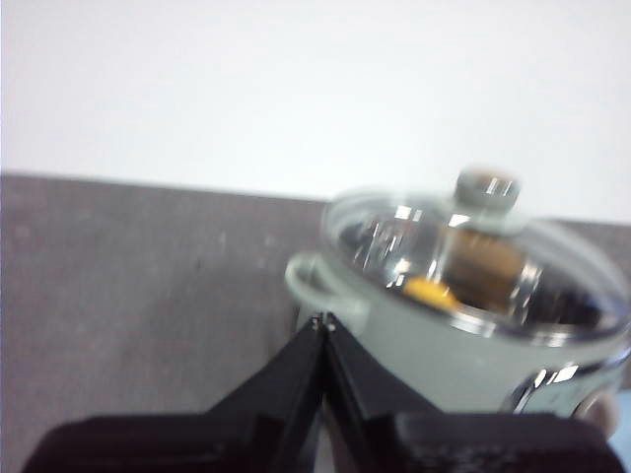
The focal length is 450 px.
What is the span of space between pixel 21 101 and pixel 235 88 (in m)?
0.320

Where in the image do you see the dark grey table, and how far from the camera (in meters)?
[137, 296], 0.478 meters

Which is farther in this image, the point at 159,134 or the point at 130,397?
the point at 159,134

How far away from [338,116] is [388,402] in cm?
75.8

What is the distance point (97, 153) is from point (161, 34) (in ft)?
0.712

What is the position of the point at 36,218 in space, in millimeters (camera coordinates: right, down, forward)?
(-388, -25, 610)

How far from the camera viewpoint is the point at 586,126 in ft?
2.937

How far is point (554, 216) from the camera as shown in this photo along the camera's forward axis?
977 mm

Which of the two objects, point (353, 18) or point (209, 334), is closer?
point (209, 334)

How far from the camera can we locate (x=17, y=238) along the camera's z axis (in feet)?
1.809

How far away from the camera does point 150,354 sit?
39.9 centimetres

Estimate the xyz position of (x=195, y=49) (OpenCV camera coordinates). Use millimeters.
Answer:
(-198, -292, 701)

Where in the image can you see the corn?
(431, 292)

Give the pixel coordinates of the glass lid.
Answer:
(472, 267)

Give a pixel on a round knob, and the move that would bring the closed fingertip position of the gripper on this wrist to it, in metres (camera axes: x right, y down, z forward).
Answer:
(487,186), offset (0.121, -0.064, 0.196)

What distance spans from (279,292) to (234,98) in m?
0.381

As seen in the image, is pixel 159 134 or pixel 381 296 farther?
pixel 159 134

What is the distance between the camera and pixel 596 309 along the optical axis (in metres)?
0.347

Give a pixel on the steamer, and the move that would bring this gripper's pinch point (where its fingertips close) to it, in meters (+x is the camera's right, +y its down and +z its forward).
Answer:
(464, 354), offset (0.083, 0.041, 0.128)

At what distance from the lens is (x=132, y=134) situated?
0.736 metres

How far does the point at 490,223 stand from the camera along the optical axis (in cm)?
32.7

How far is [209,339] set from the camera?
43.0cm

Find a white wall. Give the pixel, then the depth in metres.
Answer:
(297, 90), 0.763 metres
